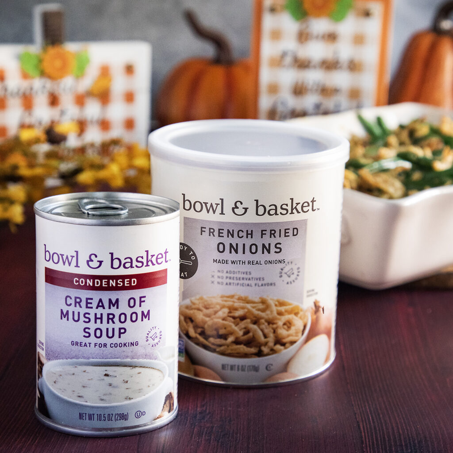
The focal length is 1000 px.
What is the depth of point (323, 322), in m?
0.49
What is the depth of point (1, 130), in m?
0.74
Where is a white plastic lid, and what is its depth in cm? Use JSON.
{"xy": [247, 145], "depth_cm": 49.8}
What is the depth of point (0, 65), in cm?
73.0
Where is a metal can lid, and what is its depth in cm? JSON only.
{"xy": [107, 208], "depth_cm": 45.2}
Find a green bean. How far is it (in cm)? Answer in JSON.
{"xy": [388, 164], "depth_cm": 62.4}
